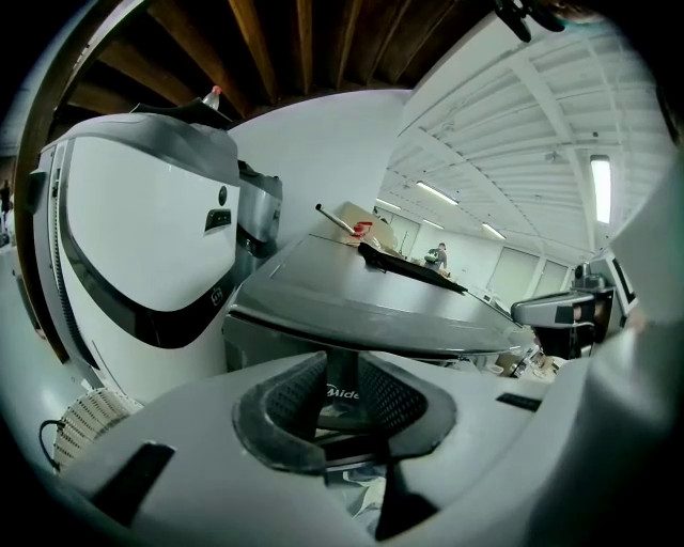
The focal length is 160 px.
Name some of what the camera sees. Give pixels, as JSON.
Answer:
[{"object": "brand lettering", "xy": [340, 394]}]

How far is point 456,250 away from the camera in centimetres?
494.2

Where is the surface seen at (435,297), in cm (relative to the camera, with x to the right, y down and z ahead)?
(17.8, 4.7, 28.4)

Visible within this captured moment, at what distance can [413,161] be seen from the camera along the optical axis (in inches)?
100.11

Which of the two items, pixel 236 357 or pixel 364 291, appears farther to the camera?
pixel 364 291

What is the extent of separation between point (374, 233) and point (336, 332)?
1427 mm

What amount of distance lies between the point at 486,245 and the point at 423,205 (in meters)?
2.580

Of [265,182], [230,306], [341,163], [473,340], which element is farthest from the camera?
[341,163]

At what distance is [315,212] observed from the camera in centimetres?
140.1

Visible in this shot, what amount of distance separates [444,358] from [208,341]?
56.5cm

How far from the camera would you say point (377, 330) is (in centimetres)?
12.6

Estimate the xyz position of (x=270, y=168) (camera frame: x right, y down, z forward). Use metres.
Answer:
(-0.612, -0.897, 1.165)

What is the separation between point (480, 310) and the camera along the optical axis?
0.297 meters

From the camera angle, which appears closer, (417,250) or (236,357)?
(236,357)

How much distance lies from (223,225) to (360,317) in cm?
47.9

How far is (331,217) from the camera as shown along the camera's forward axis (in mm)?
828

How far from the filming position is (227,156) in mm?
319

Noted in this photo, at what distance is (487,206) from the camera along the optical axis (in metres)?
2.880
